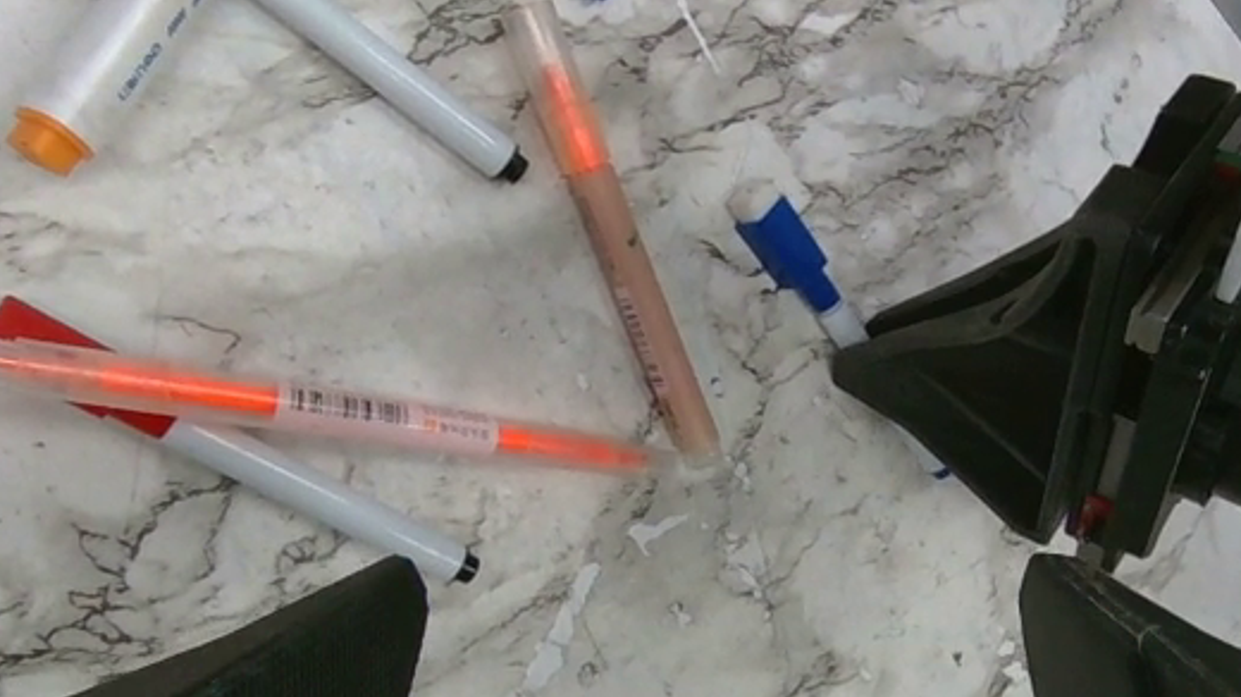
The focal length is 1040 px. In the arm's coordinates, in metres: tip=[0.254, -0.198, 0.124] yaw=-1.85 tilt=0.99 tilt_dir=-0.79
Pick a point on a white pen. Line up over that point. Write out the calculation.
White pen: at (311, 492)
Going straight down, the gripper lands at: (438, 505)
Error right in the picture ~ -0.030 m
Error up in the picture ~ 0.005 m
Picture right, in the arm's axes = (cos(yaw), sin(yaw)) = (cos(-1.85), sin(-1.85)) = (-0.276, -0.961)
Picture up, in the arm's axes = (-sin(yaw), cos(yaw)) = (0.961, -0.276)
Move = error right * picture right + error up * picture up = -0.030 * (-0.276, -0.961) + 0.005 * (0.961, -0.276) = (0.013, 0.027) m
Target = tip + move = (0.254, -0.198) + (0.013, 0.027) = (0.267, -0.171) m
Distance to move = sqrt(0.013**2 + 0.027**2) = 0.030 m
Lined up before the move (within 0.02 m)? 0.030 >= 0.02, so no
